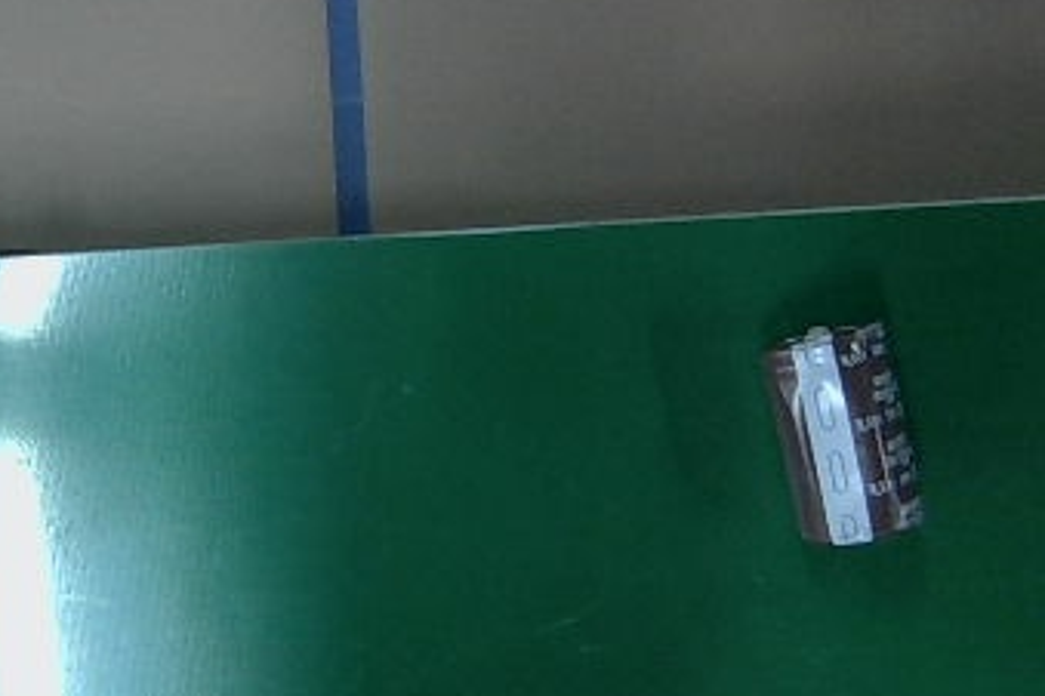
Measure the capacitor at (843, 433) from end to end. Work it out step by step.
Real span ≈ 5.6 cm
Opposite edges: (820, 329), (869, 542)
Span in the image = √((869 − 820)² + (542 − 329)²) = 219 px
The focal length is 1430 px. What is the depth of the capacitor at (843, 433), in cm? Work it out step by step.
Distance = focal length × real span / span in the image = 1430 × 5.6 / 219 = 36.6 cm
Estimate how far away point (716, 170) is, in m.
0.437
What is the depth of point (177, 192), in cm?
44.4
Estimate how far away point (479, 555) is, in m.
0.384
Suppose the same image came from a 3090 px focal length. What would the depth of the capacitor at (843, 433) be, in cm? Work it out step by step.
Distance = focal length × real span / span in the image = 3090 × 5.6 / 219 = 79.0 cm
